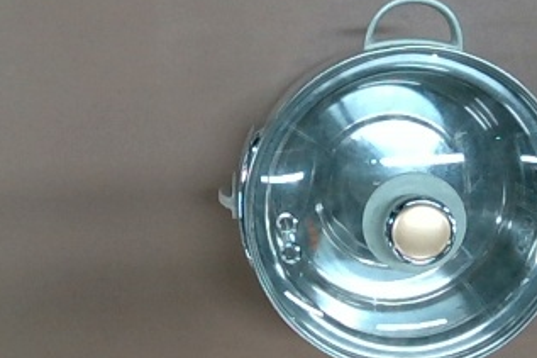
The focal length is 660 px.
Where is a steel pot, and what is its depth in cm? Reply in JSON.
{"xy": [405, 202], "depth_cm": 42.3}
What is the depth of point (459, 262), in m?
0.538
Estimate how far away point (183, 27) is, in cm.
59.0
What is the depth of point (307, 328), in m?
0.493
